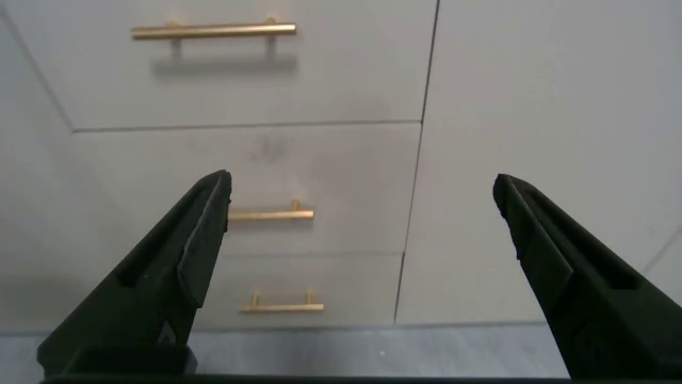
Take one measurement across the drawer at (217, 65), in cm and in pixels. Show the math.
Physical size: about 39.0 cm
Edge pixels: (37, 65), (427, 65)
Apparent size = 427 - 37 = 390 px
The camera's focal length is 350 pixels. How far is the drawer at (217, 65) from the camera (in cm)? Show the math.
Distance = focal length * physical size / apparent size = 350 * 39.0 / 390 = 35.0 cm
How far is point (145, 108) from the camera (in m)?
0.377
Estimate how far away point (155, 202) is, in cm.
46.9
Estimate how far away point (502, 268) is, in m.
0.617
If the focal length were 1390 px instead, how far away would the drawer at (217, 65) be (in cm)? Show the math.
Distance = focal length * physical size / apparent size = 1390 * 39.0 / 390 = 139.0 cm
